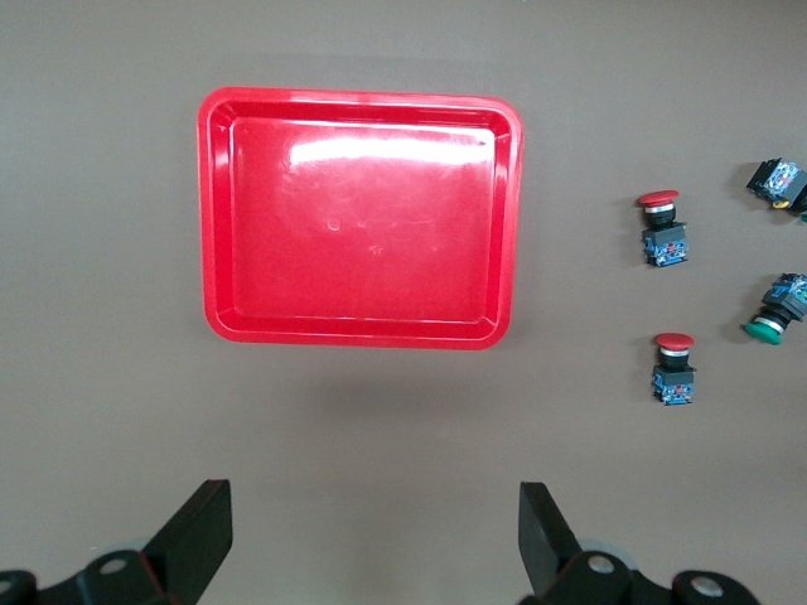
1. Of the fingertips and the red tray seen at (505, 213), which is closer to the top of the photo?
the red tray seen at (505, 213)
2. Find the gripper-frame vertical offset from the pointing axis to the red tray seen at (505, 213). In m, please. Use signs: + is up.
0.130
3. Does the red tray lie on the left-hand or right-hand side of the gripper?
right
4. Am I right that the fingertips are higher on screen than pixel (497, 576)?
yes
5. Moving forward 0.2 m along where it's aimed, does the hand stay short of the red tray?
yes
